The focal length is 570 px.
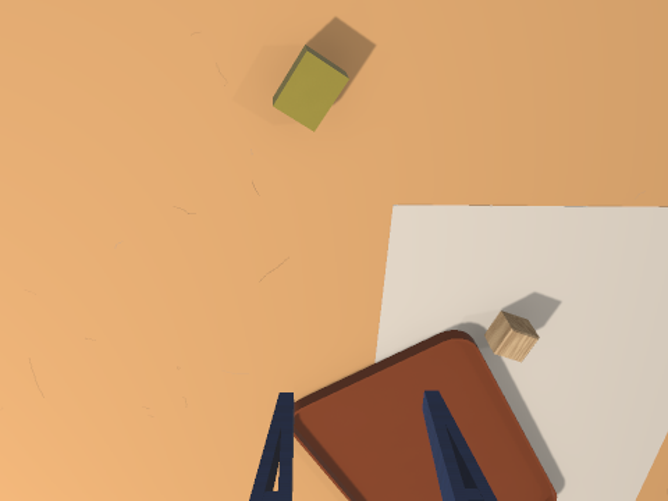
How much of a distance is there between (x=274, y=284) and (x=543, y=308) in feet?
0.68

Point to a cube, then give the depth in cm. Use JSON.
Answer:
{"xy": [511, 336], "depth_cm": 42.2}

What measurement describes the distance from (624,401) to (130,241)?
42.8cm

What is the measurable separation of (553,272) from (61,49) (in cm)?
35.8

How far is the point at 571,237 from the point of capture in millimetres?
415

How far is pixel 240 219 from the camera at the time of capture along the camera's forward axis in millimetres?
383

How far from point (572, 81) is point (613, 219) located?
4.29 inches

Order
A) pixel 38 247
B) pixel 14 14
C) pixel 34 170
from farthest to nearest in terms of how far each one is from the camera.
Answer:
pixel 38 247, pixel 34 170, pixel 14 14

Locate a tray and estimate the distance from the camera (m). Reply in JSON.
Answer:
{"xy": [390, 432], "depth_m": 0.491}

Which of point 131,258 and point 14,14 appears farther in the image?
point 131,258

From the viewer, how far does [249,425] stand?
476mm

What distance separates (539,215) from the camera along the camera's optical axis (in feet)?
1.32

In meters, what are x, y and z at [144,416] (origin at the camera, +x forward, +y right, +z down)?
(0.461, -0.154, 0.135)

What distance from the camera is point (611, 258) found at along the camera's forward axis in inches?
16.83

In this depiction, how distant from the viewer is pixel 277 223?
38.7cm

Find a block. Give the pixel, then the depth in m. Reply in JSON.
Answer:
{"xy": [309, 88], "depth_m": 0.326}

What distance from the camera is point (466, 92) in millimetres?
356

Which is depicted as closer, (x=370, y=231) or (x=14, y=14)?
(x=14, y=14)

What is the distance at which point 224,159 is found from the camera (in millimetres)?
362

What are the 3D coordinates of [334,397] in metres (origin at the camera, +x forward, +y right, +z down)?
(0.465, 0.000, 0.119)
